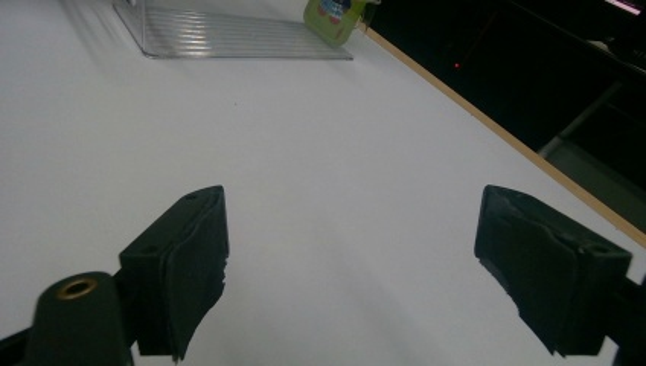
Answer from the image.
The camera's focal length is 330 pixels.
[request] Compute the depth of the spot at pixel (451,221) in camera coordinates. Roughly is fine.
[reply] ~26 centimetres
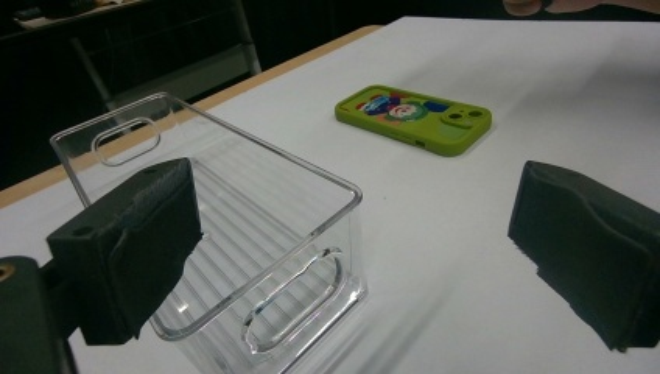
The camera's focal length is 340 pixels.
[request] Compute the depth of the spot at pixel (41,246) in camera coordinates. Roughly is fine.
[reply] ~28 centimetres
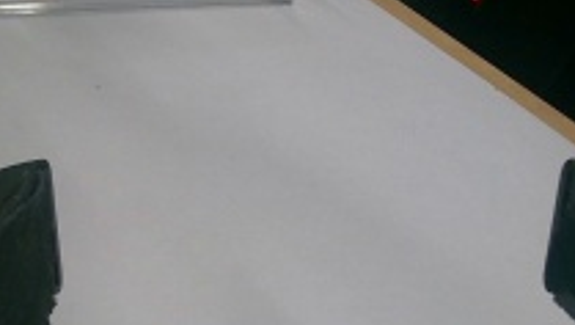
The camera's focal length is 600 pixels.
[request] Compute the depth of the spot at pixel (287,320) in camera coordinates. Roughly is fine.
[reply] ~22 centimetres
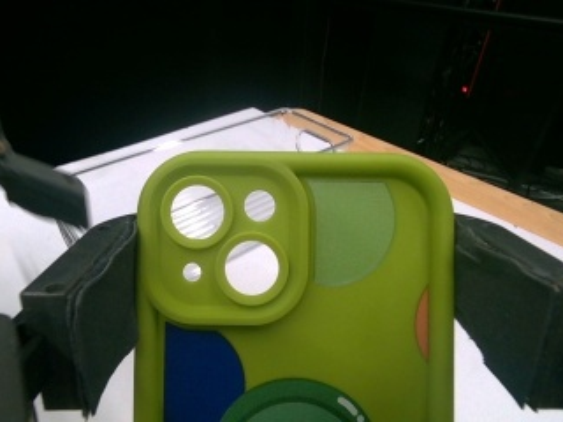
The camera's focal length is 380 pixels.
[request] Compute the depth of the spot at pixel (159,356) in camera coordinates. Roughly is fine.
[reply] ~8 centimetres
